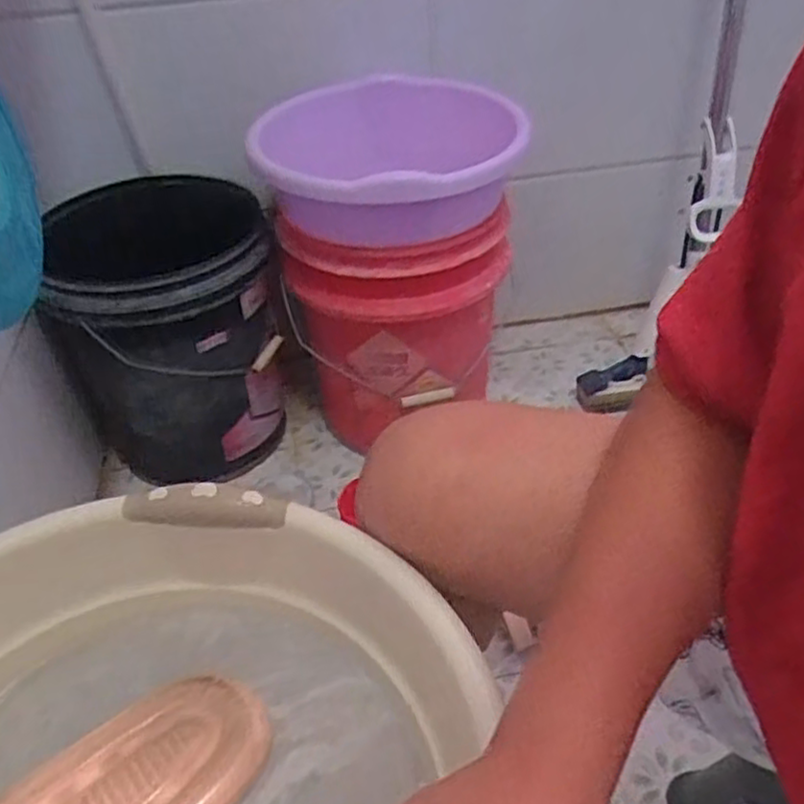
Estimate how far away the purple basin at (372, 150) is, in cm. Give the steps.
Edges: (245, 147), (527, 147)
Real span: about 36.0 cm
Apparent span = 527 - 245 = 282 px
Focal length: about 730 px
Distance from the camera = focal length * real span / apparent span = 730 * 36.0 / 282 = 93.2 cm
